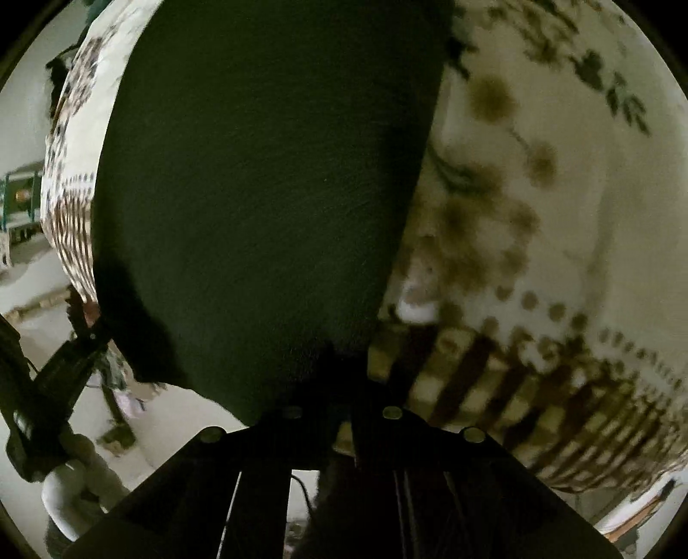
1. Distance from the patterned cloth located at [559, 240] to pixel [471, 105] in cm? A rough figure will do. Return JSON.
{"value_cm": 5}
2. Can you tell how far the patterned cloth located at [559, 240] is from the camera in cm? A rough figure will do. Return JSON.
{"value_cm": 6}
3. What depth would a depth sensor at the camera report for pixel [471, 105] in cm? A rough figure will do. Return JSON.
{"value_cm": 6}
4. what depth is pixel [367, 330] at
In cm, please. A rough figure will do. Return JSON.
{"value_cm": 10}
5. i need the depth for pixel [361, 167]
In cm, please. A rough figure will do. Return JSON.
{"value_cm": 8}
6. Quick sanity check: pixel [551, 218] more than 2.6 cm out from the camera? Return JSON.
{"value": true}
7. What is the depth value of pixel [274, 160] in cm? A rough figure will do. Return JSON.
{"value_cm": 8}
